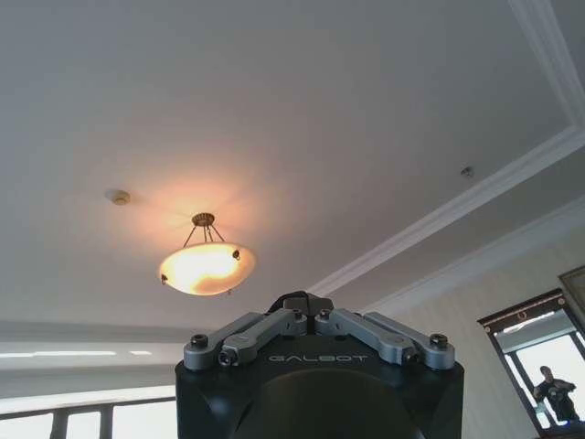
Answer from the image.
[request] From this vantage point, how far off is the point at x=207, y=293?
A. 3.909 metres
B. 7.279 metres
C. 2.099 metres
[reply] C
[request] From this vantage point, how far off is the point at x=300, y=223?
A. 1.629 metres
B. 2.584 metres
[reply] B
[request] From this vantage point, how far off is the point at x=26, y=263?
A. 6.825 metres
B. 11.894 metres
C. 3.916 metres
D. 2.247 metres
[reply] D
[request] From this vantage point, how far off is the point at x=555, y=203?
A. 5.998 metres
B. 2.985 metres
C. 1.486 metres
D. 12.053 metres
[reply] B
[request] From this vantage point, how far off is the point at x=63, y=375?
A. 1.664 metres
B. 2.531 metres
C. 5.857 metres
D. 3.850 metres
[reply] D
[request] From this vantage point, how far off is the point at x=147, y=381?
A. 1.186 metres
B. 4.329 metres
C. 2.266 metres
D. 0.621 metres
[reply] B
